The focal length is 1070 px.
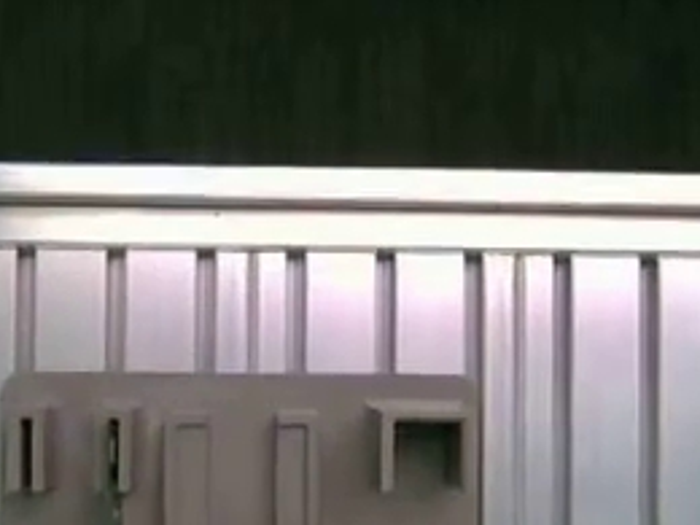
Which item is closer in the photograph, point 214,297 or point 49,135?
point 214,297

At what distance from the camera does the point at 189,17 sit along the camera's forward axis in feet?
4.30

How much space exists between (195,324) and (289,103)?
2.853 ft

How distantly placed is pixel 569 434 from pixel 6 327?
0.830ft

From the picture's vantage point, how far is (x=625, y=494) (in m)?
0.48

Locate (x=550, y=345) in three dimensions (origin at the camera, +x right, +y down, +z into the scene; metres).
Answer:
(0.089, 0.038, 0.480)

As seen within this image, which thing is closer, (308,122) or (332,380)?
(332,380)

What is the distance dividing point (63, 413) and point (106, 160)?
87.7 centimetres

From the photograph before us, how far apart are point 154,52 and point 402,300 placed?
0.91m

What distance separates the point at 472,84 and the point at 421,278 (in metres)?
0.89

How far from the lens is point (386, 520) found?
0.45 metres

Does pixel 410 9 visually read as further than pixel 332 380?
Yes

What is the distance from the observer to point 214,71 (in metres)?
1.30

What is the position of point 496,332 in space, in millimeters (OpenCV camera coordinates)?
(65, 32, 477)

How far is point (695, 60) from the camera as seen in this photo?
1352 millimetres

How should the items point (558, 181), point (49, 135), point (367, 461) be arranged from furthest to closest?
point (49, 135)
point (558, 181)
point (367, 461)

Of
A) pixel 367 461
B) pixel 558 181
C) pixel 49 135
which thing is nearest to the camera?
pixel 367 461

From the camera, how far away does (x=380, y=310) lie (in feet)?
1.56

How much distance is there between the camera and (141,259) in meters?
0.47

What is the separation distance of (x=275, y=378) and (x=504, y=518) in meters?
0.12

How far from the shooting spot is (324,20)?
4.333ft

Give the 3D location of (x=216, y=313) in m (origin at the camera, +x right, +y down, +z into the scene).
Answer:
(-0.059, 0.023, 0.465)

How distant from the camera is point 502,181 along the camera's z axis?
1.586 feet
